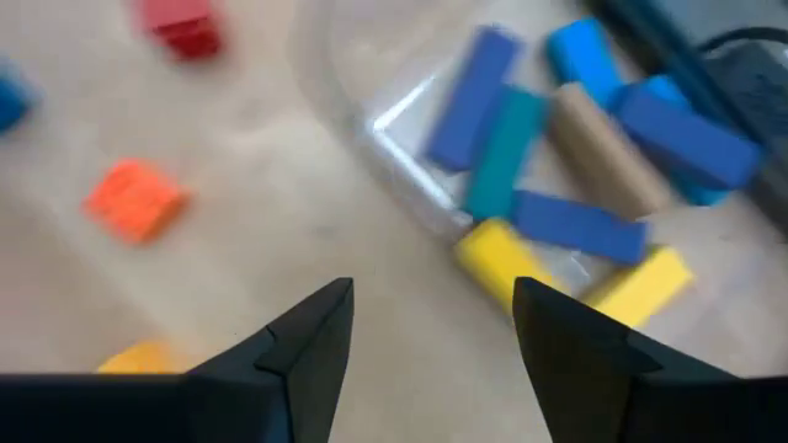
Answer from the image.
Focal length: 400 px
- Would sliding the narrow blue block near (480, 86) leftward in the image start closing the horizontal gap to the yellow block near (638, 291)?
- No
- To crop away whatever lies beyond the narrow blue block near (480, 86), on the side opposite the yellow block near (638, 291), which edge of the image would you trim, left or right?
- Left
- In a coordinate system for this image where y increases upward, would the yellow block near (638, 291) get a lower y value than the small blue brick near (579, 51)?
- Yes
